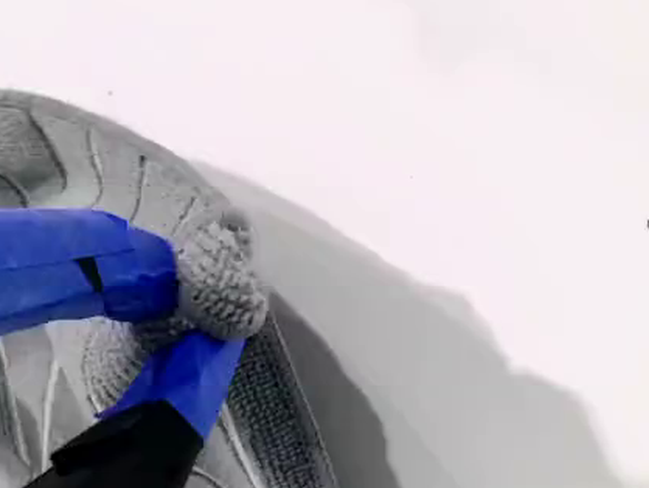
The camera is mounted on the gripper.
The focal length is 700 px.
camera range to pixel x=277, y=156 (cm) = 19.8
pixel x=232, y=145 distance from lens (cm) = 20.8
distance from camera to pixel x=230, y=125 (cm) = 20.8
